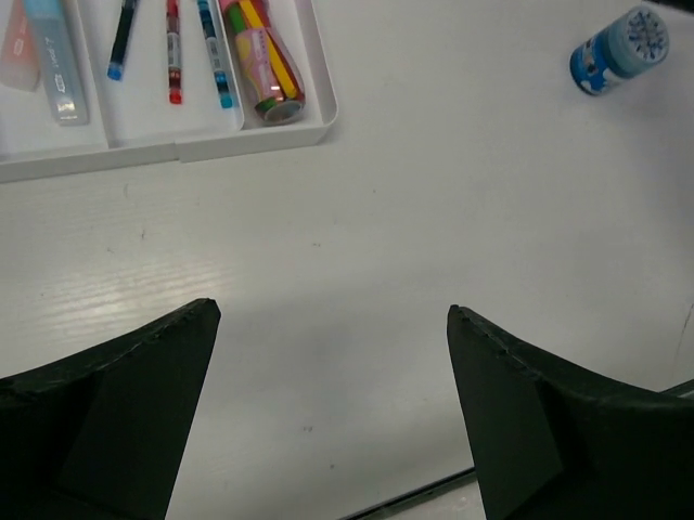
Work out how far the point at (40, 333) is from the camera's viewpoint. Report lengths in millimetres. 313 mm
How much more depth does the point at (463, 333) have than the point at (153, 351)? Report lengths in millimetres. 25 mm
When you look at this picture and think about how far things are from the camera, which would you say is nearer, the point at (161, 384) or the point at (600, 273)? the point at (161, 384)
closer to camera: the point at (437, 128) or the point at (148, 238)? the point at (148, 238)
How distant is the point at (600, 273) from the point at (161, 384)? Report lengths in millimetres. 499 mm
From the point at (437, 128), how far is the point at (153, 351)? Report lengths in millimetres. 391 mm
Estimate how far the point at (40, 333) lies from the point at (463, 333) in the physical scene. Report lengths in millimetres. 323 mm
